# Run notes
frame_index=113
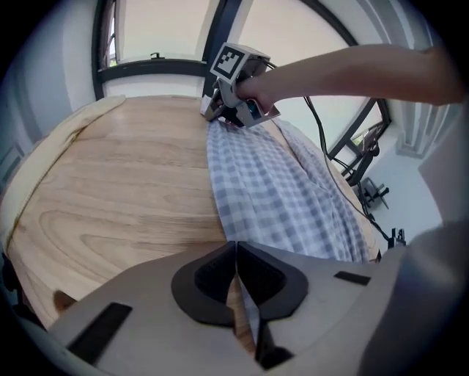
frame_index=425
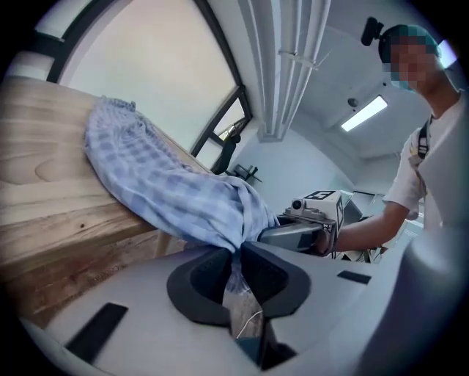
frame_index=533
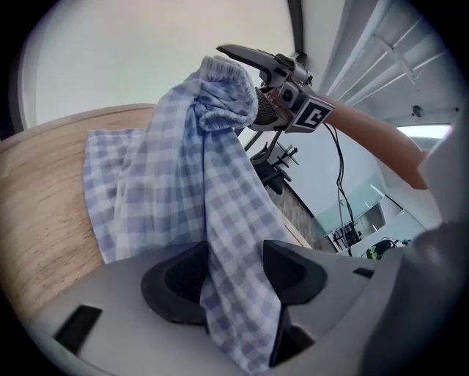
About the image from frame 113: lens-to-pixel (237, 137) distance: 9.9 inches
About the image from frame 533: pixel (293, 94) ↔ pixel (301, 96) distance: 0.4 inches
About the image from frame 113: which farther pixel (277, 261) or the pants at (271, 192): the pants at (271, 192)
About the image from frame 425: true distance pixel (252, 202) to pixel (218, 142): 80.4 inches
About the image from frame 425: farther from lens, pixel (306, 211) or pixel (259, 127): pixel (259, 127)
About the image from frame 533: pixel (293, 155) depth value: 101.6 inches
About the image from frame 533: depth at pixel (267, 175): 49.7 inches
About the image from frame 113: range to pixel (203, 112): 12.6 inches
